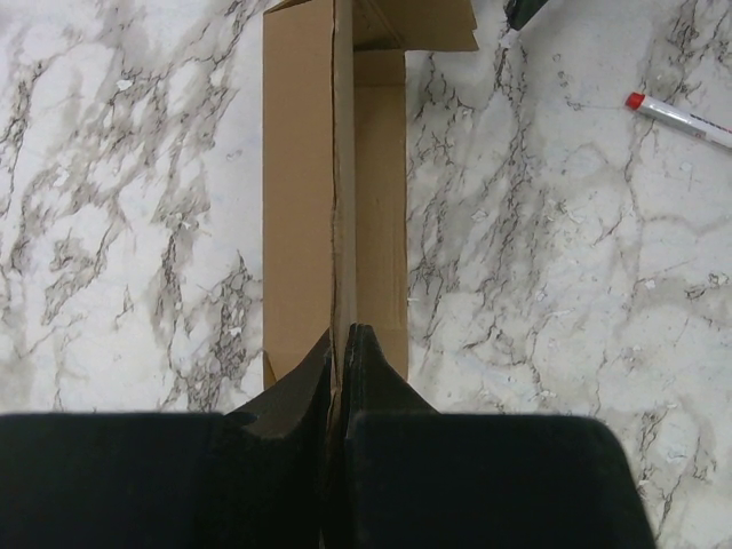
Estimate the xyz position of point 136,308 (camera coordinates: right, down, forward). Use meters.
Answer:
(-0.174, 0.021, 0.332)

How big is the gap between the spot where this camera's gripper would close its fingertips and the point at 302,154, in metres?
0.116

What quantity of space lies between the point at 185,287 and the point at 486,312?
217 mm

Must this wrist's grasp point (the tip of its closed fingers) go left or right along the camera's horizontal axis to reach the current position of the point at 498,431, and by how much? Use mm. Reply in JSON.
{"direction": "right", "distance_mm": 17}

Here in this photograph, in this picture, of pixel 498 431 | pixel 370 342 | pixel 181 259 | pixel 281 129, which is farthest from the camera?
pixel 181 259

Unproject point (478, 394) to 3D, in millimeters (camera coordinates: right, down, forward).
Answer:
(75, 78, 309)

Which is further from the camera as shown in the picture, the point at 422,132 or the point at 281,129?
the point at 422,132

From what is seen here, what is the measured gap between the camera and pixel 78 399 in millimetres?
335

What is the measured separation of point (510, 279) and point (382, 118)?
14.1 cm

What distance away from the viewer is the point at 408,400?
3.33 inches

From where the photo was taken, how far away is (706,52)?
298 millimetres

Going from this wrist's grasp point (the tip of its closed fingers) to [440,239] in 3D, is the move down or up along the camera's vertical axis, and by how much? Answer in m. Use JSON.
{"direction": "up", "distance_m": 0.047}

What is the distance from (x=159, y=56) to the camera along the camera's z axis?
13.11 inches

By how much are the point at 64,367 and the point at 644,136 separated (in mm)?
451

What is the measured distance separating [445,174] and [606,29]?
0.484 feet

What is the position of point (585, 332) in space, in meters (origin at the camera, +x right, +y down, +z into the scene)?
(0.146, 0.035, 0.303)

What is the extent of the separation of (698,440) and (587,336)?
0.326ft

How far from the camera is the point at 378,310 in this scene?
0.309 metres

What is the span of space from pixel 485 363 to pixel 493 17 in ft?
0.791

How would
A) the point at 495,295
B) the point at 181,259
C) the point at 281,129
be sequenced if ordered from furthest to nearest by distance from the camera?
the point at 181,259
the point at 495,295
the point at 281,129

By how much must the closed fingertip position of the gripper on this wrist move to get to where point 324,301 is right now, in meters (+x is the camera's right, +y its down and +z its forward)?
(-0.016, -0.008, 0.074)

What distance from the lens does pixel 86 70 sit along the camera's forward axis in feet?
1.110

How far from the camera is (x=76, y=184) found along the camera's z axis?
33.8 centimetres

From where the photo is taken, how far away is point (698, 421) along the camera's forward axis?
0.971ft

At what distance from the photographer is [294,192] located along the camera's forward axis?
22.9 cm

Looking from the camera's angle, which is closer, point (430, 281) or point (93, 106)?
point (430, 281)

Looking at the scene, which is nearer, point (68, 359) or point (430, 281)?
point (430, 281)
